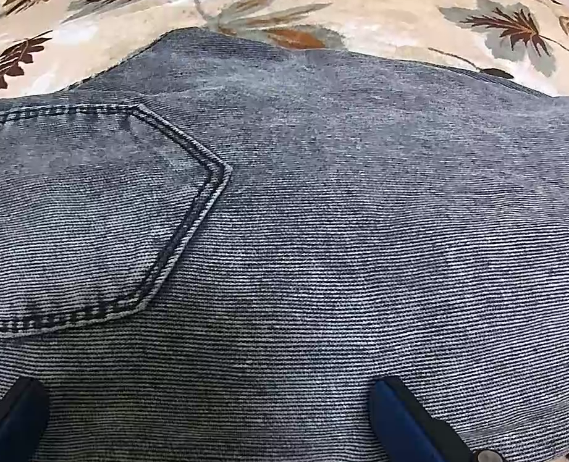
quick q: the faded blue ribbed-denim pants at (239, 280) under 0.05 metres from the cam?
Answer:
No.
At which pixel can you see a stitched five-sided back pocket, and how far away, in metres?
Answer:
(47, 224), 0.112 metres
